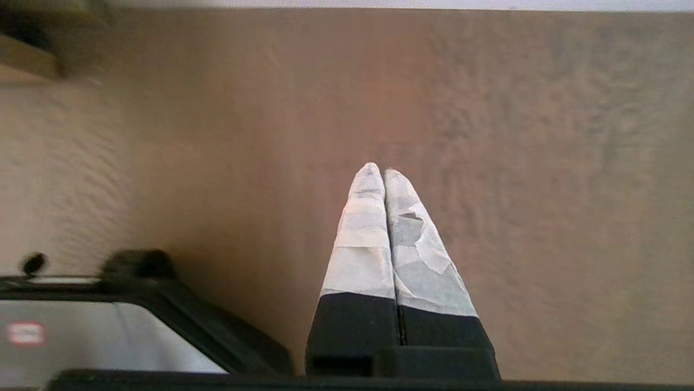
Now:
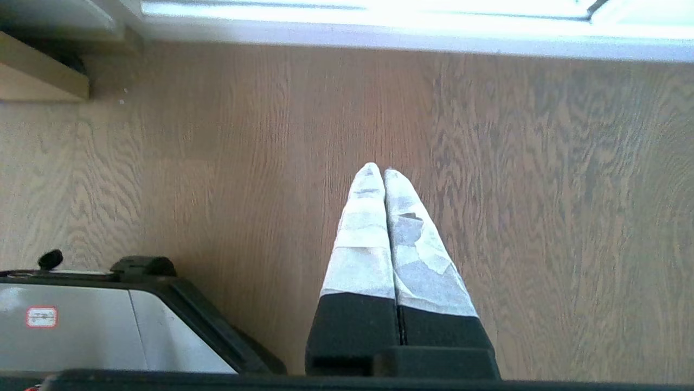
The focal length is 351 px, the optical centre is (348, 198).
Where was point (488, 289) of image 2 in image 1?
[496, 269]
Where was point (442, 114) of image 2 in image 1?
[449, 83]
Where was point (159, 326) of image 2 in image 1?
[150, 338]
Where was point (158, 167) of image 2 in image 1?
[142, 152]
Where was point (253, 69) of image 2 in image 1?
[237, 38]
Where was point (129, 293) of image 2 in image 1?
[115, 306]
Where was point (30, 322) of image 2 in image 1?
[17, 339]
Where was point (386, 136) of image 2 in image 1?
[387, 109]
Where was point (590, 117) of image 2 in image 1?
[613, 81]
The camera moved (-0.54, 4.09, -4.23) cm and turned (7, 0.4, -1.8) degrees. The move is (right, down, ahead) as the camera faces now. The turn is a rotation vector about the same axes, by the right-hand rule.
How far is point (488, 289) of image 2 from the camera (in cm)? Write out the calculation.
Match in image 1: (496, 269)
Lens distortion: small
Corrected for the turn = (496, 269) rotated by (-7, -0.4, 1.8) degrees = (495, 320)
Shift in y = 320 - 289 = 31 px
Pixels from centre = 320 - 198 = 122 px
Depth = (focal length * move down - pixels from centre * move ahead) / shift = (351 * 4.09 - 122 * (-4.23)) / 31 = (1435.59 - (-516.06)) / 31 = 1951.65 / 31 = 63.0 cm
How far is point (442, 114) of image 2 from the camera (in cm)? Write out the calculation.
Match in image 1: (449, 83)
Lens distortion: small
Corrected for the turn = (449, 83) rotated by (-7, -0.4, 1.8) degrees = (446, 132)
Shift in y = 132 - 114 = 18 px
Pixels from centre = 132 - 198 = -66 px
Depth = (focal length * move down - pixels from centre * move ahead) / shift = (351 * 4.09 - (-66) * (-4.23)) / 18 = (1435.59 - 279.18) / 18 = 1156.41 / 18 = 64.2 cm
